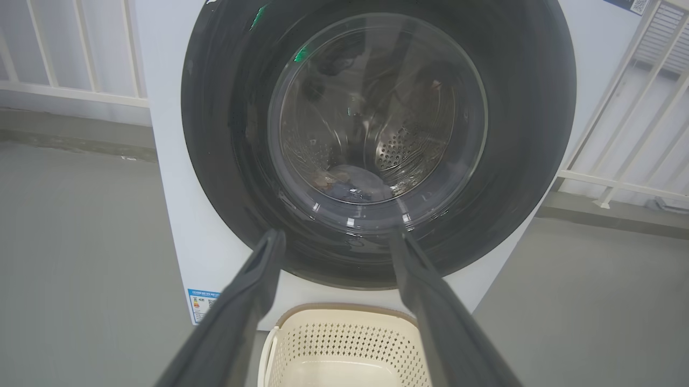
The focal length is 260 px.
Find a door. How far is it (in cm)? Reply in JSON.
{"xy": [225, 135], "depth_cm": 30.7}
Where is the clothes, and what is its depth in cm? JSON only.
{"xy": [352, 183], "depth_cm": 40.6}
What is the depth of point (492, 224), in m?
0.361
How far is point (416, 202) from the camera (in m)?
0.413
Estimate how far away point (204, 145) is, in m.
0.299
